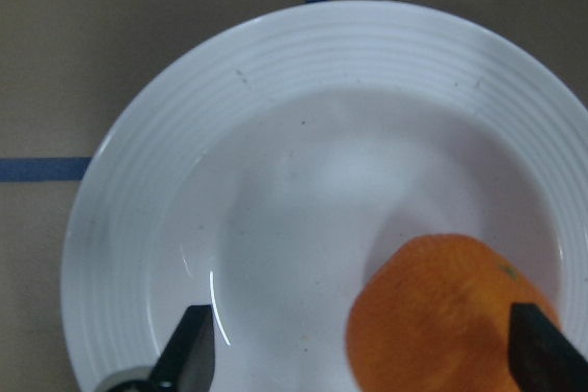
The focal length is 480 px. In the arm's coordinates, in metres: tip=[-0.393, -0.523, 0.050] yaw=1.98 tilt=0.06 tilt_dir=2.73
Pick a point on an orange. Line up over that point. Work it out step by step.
Orange: at (428, 323)
Spot straight below the gripper: (342, 264)
Offset right in the image ≈ 0.025 m
Offset up in the image ≈ -0.004 m
Image right, in the arm's axes = (cos(yaw), sin(yaw)) = (cos(1.98), sin(1.98)) = (-0.398, 0.917)
Image up, in the arm's axes = (-sin(yaw), cos(yaw)) = (-0.917, -0.398)
Move = offset right × image right + offset up × image up = 0.025 × (-0.398, 0.917) + (-0.004) × (-0.917, -0.398) = (-0.006, 0.025) m
Goal = tip + move = (-0.393, -0.523) + (-0.006, 0.025) = (-0.399, -0.498) m
Length of the move = √((-0.006)² + 0.025²) = 0.026 m
Lined up before the move (within 0.02 m)? 0.026 ≥ 0.02, so no
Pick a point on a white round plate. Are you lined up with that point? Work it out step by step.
White round plate: at (327, 133)
Spot straight below the gripper: (342, 264)
Offset right in the image ≈ -0.006 m
Offset up in the image ≈ 0.058 m
Image right, in the arm's axes = (cos(yaw), sin(yaw)) = (cos(1.98), sin(1.98)) = (-0.398, 0.917)
Image up, in the arm's axes = (-sin(yaw), cos(yaw)) = (-0.917, -0.398)
Move = offset right × image right + offset up × image up = -0.006 × (-0.398, 0.917) + 0.058 × (-0.917, -0.398) = (-0.051, -0.029) m
Goal = tip + move = (-0.393, -0.523) + (-0.051, -0.029) = (-0.444, -0.552) m
Length of the move = √((-0.051)² + (-0.029)²) = 0.059 m
Lined up (within 0.02 m)? 0.059 ≥ 0.02, so no
